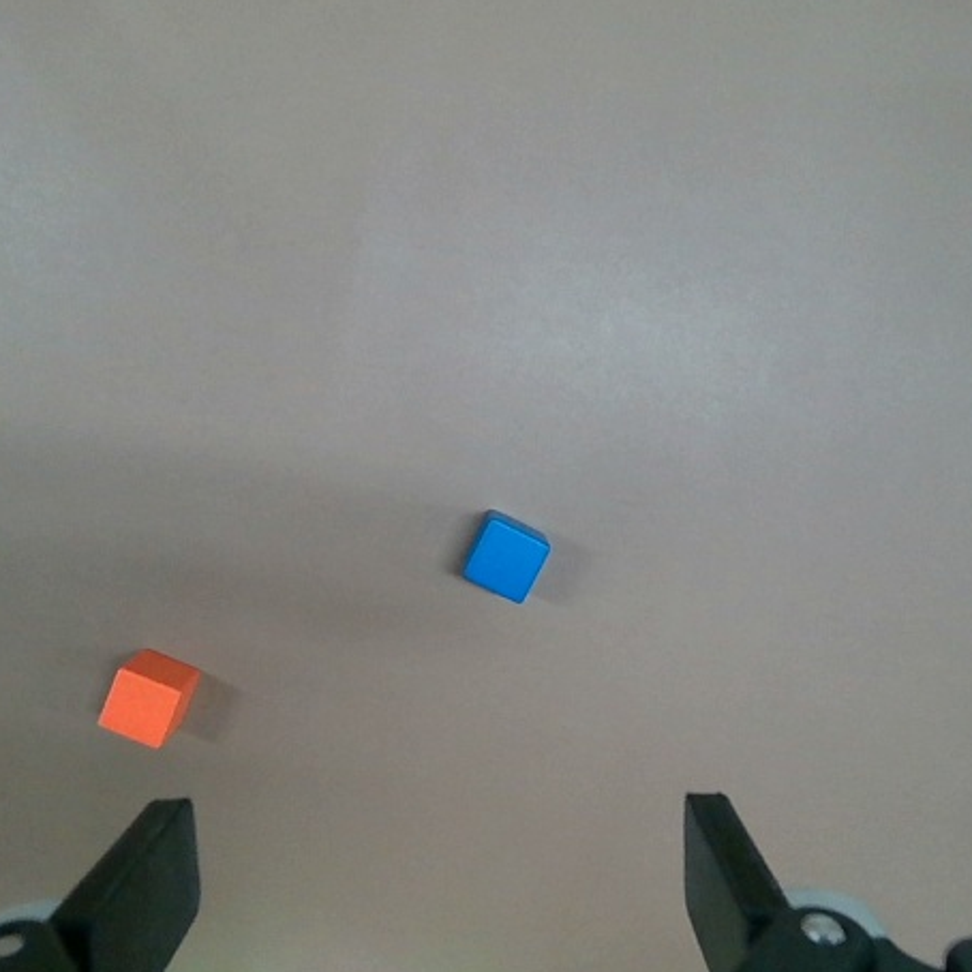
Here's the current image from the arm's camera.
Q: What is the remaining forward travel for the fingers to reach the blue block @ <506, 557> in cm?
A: Around 44.5 cm.
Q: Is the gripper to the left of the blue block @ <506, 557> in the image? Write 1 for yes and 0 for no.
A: 1
